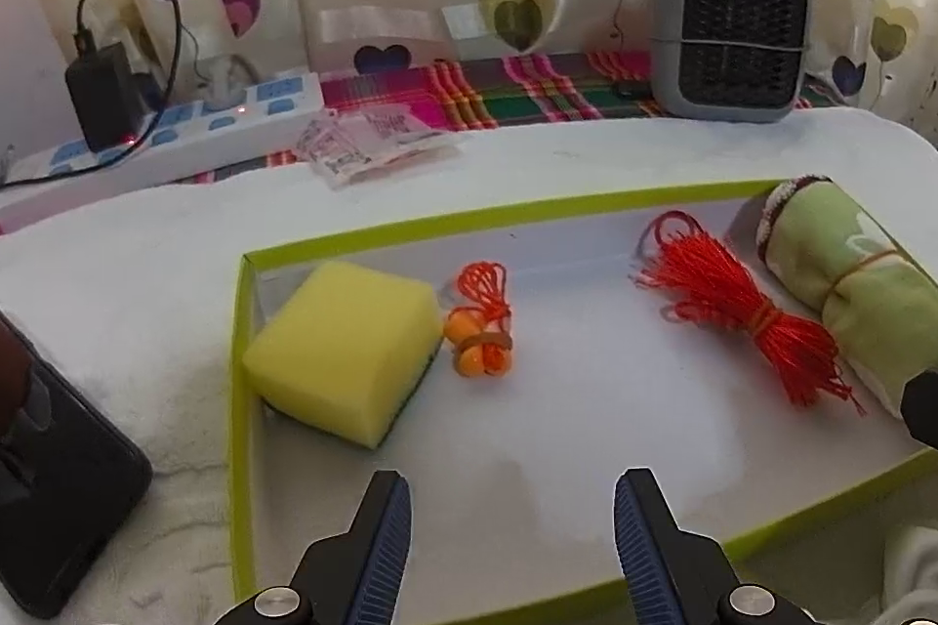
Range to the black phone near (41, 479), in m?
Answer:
About 0.165 meters.
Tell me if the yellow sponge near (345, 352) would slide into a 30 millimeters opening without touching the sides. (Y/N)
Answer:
N
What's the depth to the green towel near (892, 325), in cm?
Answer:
Looks like 19.1 centimeters.
